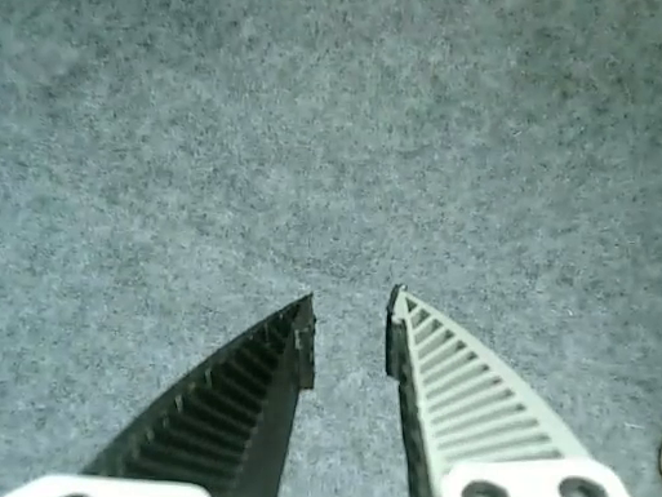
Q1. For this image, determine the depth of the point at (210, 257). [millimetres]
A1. 231mm

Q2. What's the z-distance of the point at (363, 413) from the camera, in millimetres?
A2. 232mm

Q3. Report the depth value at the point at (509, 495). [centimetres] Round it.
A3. 7cm

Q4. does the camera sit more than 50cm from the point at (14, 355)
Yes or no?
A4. no

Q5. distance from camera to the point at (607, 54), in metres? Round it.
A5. 0.22m

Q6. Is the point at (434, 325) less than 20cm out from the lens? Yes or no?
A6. yes

